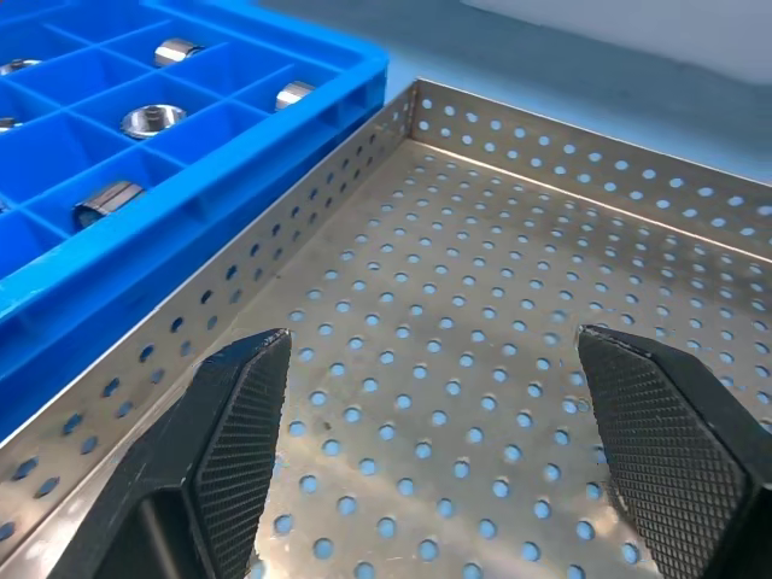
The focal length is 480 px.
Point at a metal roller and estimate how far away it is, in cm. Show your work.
Position in the image: (122, 192)
Opposite edges: (74, 220), (135, 184)
Span in the image = √((135 - 74)² + (220 - 184)²) = 71 px
Physical span ≈ 3.1 cm
Depth = focal length × physical span / span in the image = 480 × 3.1 / 71 = 21.0 cm
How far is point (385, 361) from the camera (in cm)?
21.2
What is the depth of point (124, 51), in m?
0.314
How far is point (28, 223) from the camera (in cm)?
19.3
